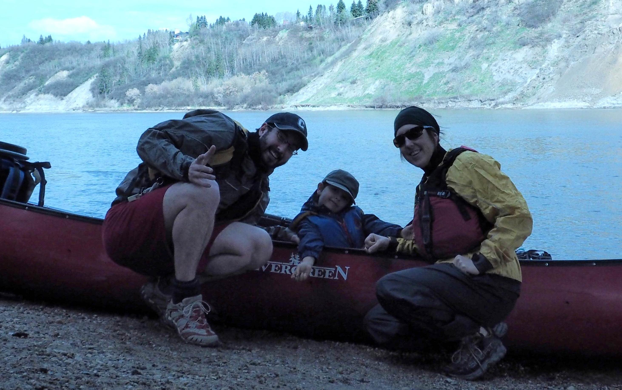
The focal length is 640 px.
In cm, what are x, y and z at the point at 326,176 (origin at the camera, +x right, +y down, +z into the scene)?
(8, -9, 332)

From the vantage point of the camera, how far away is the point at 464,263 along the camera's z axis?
8.16 feet

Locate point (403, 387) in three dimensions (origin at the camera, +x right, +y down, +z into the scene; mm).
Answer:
(354, 737, 2447)

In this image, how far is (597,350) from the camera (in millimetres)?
2830

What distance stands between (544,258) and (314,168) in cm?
899

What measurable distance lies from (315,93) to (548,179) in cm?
3645

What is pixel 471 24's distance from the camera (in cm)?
5175

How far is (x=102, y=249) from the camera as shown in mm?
3182

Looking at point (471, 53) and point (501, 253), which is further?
point (471, 53)

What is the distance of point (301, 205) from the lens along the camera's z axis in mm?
8727

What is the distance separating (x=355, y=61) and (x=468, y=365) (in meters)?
51.3

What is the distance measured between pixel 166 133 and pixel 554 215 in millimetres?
7286

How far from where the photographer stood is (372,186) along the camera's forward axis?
424 inches

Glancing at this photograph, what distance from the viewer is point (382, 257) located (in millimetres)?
2938

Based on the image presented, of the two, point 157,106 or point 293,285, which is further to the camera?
point 157,106

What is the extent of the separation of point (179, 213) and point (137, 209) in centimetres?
20

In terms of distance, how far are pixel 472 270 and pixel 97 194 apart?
315 inches

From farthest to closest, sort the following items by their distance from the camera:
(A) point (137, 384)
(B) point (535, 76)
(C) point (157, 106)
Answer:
(C) point (157, 106)
(B) point (535, 76)
(A) point (137, 384)

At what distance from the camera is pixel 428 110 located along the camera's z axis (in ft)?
124

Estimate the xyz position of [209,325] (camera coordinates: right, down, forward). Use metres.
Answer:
(-0.45, 0.59, 2.87)

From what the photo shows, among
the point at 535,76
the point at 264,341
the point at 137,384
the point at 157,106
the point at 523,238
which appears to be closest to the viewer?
the point at 137,384

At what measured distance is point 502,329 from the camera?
2.71 m

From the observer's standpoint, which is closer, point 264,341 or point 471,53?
point 264,341
